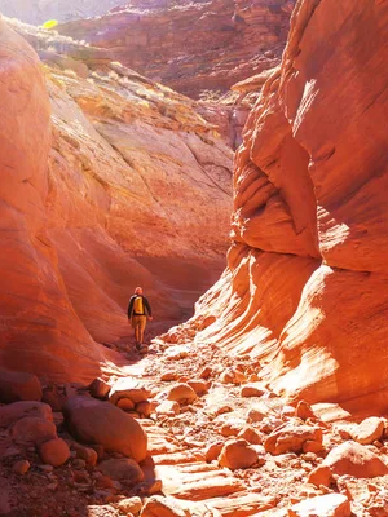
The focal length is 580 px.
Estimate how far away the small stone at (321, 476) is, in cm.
446.9
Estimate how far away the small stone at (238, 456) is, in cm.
493.0
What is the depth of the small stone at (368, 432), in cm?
519.1
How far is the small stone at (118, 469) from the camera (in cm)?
454.7
